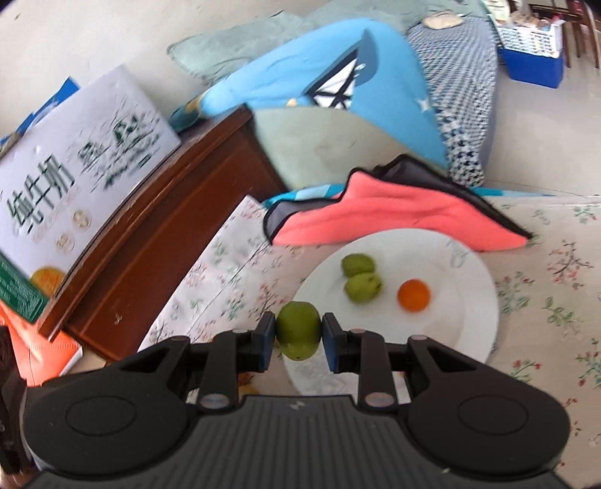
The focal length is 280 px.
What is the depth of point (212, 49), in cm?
61.8
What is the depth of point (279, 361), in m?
0.271
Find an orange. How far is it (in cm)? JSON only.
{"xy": [413, 295], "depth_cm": 22.1}
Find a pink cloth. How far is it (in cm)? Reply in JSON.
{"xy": [394, 214], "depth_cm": 30.8}
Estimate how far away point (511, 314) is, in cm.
18.3
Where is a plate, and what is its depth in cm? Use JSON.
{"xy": [466, 286], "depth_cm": 21.4}
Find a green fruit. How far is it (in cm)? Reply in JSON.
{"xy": [299, 331], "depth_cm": 12.9}
